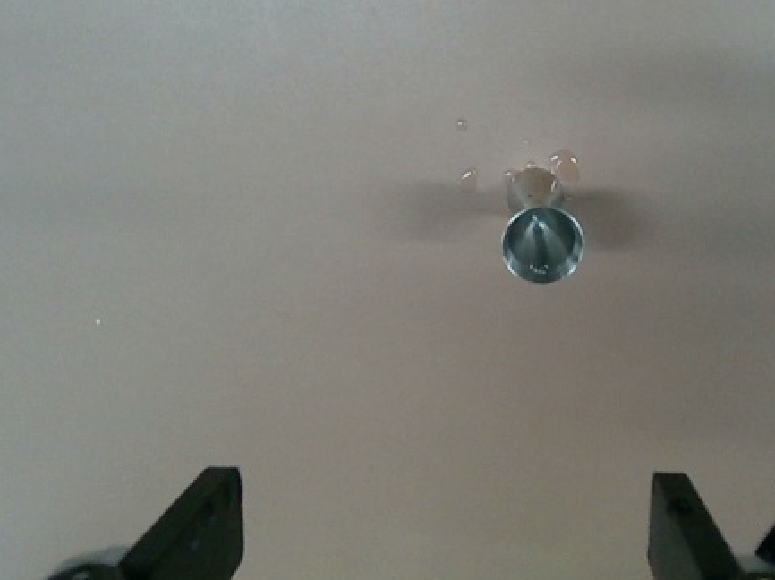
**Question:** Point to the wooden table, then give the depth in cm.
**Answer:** can't see any wooden table

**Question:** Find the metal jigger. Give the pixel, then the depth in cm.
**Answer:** (x=543, y=244), 41.3 cm

